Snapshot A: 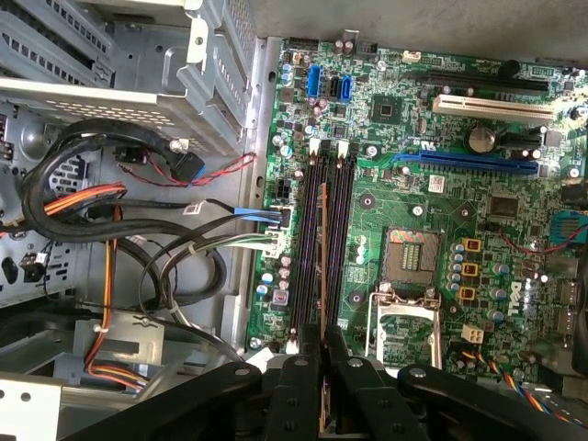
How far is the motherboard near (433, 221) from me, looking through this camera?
about 27.8 cm
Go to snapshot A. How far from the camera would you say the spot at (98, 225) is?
about 21.9 cm
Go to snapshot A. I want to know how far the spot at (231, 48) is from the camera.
about 20.9 cm
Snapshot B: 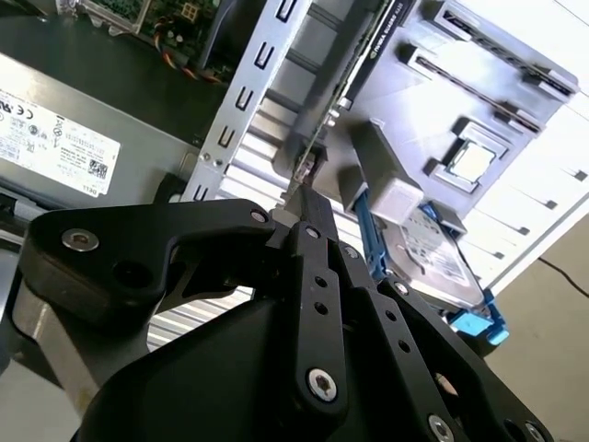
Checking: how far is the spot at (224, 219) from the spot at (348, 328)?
about 4.5 cm
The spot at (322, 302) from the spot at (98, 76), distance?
about 20.9 cm
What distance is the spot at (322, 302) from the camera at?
about 8.4 cm
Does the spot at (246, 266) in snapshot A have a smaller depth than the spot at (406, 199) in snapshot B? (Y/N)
N
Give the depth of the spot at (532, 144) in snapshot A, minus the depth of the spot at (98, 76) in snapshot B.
5.2 cm
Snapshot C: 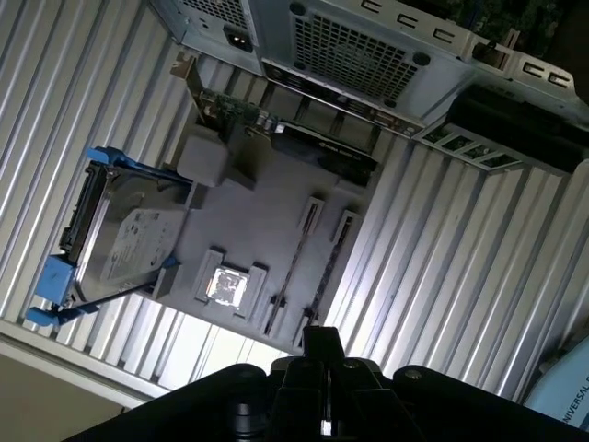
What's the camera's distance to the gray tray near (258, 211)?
about 36.9 cm
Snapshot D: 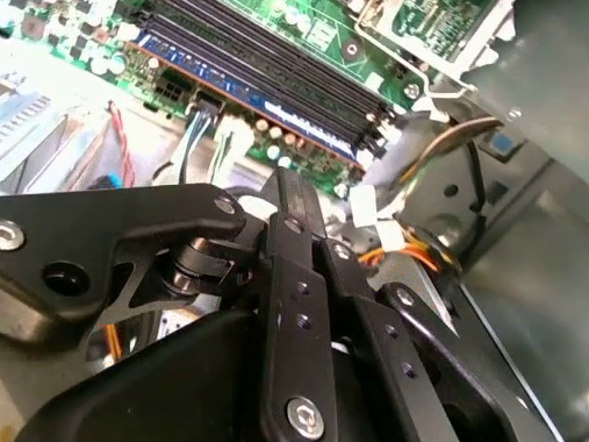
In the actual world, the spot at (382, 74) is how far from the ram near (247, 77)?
about 7.6 cm
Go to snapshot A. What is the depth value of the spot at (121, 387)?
about 28.6 cm
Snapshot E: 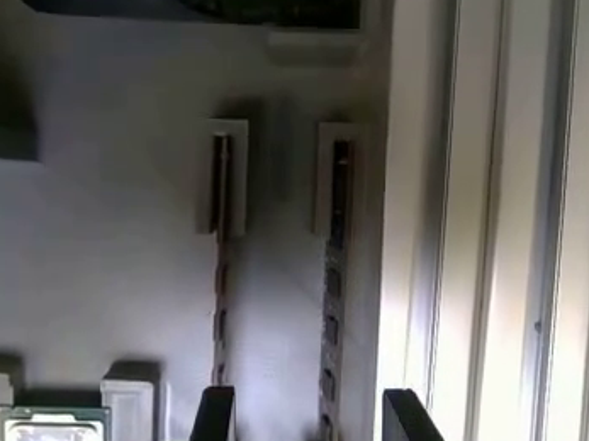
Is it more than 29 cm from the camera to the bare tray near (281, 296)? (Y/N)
N
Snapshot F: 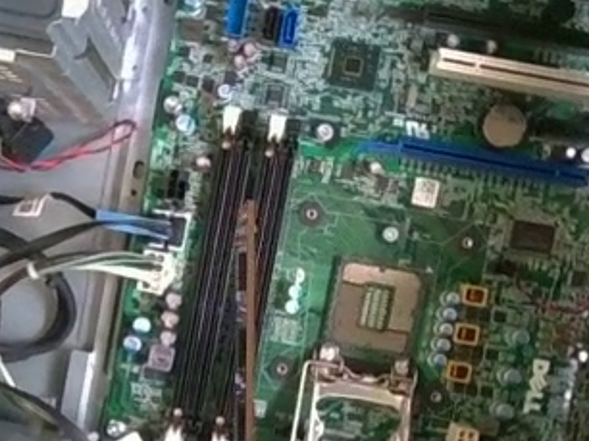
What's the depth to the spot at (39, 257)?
about 31.7 cm
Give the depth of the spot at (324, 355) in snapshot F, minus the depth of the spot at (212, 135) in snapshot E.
16.2 cm
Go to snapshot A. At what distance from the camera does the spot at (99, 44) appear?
about 26.7 cm
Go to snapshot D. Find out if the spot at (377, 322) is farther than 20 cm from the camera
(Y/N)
N
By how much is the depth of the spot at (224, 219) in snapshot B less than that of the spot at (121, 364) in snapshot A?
17.0 cm
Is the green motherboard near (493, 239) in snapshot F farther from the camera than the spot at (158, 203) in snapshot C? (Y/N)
Y
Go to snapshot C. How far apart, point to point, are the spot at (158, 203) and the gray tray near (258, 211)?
about 10.4 cm
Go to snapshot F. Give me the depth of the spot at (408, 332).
about 36.7 cm
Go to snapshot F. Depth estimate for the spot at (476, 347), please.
about 37.3 cm
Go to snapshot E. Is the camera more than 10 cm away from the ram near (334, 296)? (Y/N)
Y
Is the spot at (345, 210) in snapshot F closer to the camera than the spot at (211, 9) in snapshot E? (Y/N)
N
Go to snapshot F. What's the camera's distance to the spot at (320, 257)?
about 36.5 cm
